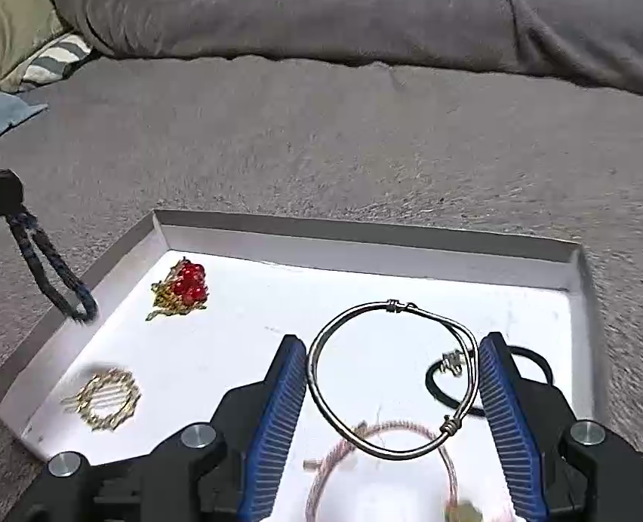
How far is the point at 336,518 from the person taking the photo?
17.1 centimetres

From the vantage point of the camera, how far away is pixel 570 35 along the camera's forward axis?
0.472m

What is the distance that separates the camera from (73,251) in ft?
1.180

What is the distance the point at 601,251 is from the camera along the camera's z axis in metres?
0.262

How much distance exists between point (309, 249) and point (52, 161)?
437 millimetres

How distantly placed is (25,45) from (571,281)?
3.972 feet

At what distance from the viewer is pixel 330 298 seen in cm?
27.4

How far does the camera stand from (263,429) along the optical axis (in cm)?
8.5

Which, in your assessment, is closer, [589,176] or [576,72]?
[589,176]

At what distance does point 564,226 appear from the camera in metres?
0.289

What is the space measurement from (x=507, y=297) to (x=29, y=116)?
2.796ft

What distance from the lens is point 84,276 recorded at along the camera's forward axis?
0.910 ft

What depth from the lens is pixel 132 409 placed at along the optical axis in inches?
9.08

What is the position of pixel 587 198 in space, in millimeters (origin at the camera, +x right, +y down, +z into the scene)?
(200, -47, 309)

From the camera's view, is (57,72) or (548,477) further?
(57,72)

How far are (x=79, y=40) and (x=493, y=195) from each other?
1032 mm

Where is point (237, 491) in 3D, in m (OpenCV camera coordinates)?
(-0.015, 0.038, 0.070)

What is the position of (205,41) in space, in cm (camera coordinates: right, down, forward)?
(-21.8, -38.6, 74.9)

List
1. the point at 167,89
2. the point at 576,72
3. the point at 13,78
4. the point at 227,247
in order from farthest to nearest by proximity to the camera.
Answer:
the point at 13,78
the point at 167,89
the point at 576,72
the point at 227,247

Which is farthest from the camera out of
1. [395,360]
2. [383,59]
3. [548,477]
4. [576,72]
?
[383,59]

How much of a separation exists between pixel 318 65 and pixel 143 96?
10.98 inches

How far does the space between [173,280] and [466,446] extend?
21.0 centimetres

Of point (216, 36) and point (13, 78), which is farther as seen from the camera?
point (13, 78)
